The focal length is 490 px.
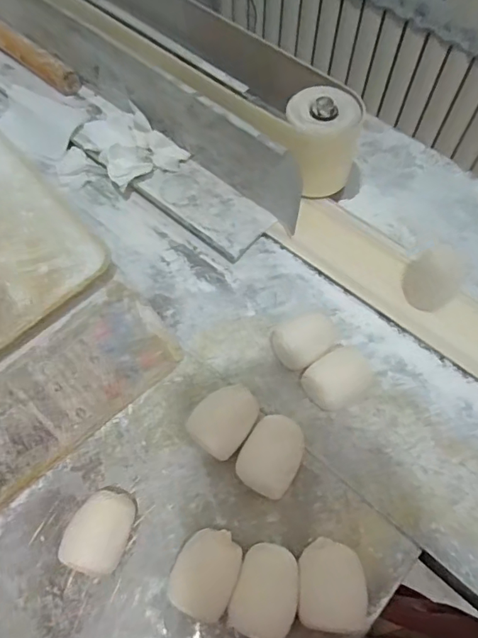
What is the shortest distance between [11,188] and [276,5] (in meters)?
1.176

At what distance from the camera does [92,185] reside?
23.45 inches

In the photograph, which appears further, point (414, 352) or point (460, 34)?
point (460, 34)

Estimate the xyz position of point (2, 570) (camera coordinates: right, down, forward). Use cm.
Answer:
(-20.0, 21.3, 41.7)

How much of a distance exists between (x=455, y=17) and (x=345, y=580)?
3.668 ft

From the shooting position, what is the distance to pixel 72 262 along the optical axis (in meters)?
0.434

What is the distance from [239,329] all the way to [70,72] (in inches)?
16.45

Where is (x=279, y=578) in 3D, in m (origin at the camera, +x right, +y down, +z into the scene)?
(0.032, 0.203, 0.386)

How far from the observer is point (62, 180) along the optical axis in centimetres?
59.7

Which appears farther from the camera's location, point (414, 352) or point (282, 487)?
point (414, 352)

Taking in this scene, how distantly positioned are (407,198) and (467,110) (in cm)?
74.6

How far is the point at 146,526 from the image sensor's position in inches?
16.83

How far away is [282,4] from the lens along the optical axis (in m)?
1.320

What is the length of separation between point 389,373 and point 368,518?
5.44 inches

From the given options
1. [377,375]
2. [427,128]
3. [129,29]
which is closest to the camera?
[377,375]

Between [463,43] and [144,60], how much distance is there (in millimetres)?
838

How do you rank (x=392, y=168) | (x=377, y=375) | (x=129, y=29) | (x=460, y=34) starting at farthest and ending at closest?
(x=460, y=34) → (x=392, y=168) → (x=129, y=29) → (x=377, y=375)

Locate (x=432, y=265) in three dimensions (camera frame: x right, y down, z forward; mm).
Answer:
(195, -54, 497)

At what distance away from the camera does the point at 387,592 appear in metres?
0.404

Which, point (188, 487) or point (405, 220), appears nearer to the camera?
point (188, 487)

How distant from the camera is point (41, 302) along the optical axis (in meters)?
0.414

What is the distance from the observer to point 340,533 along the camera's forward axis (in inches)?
16.77

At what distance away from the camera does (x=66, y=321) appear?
42.9cm
